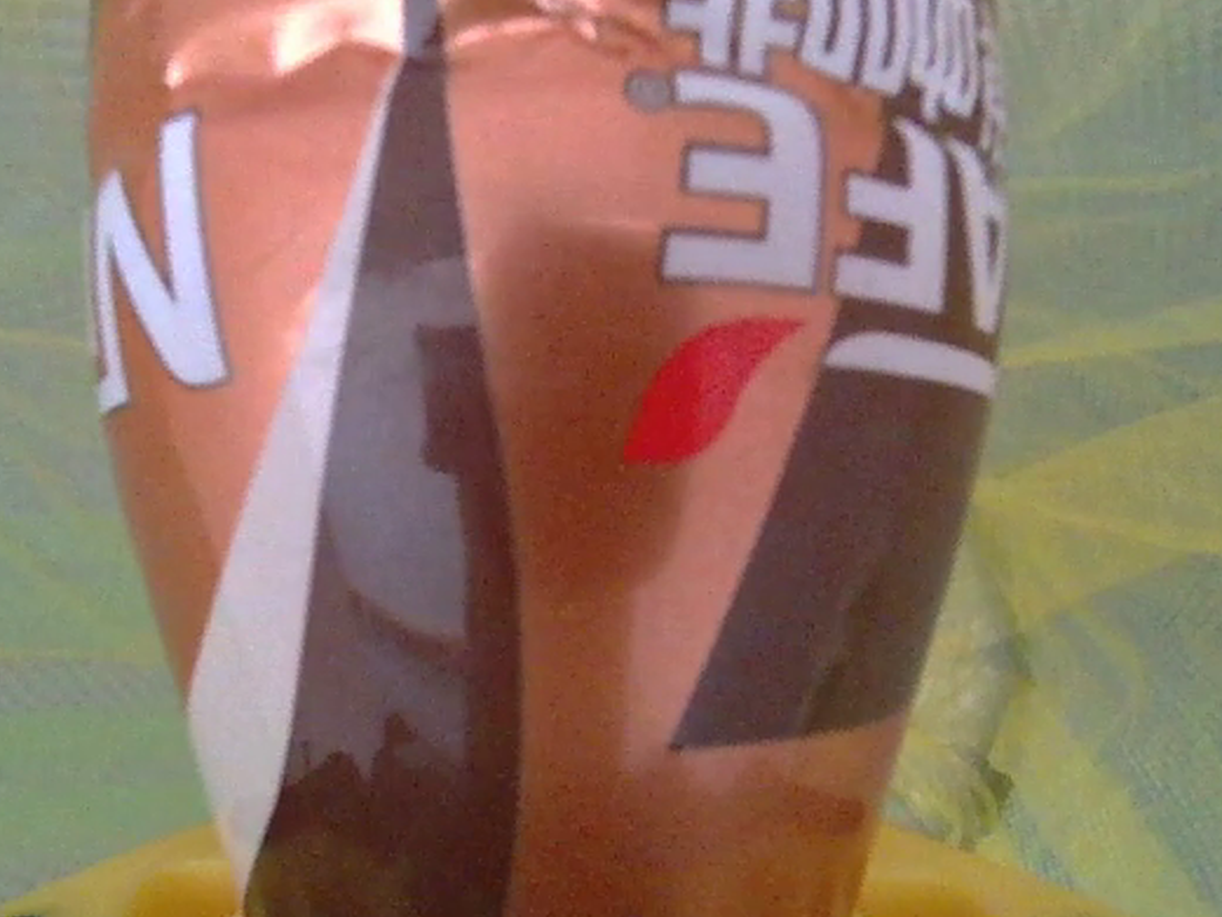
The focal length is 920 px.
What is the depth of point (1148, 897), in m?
0.208
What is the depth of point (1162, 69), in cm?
13.7
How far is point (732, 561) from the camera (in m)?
0.047
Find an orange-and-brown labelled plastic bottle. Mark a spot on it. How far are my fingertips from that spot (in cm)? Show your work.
Where the fingertips would meet: at (562, 820), depth ~ 9.3 cm
Orange-and-brown labelled plastic bottle: at (550, 390), depth ~ 4.4 cm
Ahead = object depth - fingertip depth = 4.4 - 9.3 = -4.9 cm
Right of the fingertips ~ -0.1 cm
Down from the fingertips ~ -3.9 cm
Total distance = sqrt(ahead**2 + right**2 + down**2) = sqrt((-4.9)**2 + (-0.1)**2 + (-3.9)**2) = 6.3 cm
